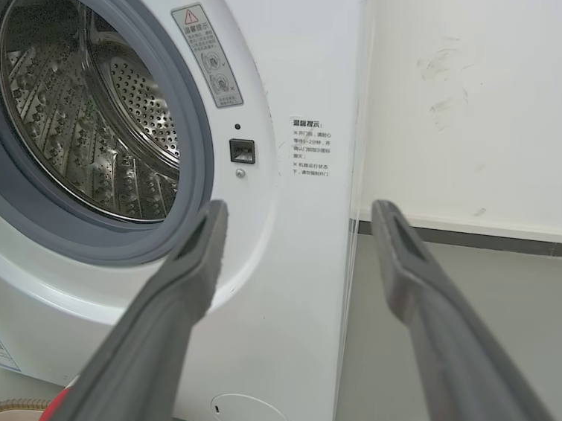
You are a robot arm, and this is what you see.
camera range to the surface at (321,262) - 345 millimeters
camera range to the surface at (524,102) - 751 millimeters
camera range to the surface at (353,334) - 745 millimeters
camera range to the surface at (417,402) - 619 millimeters
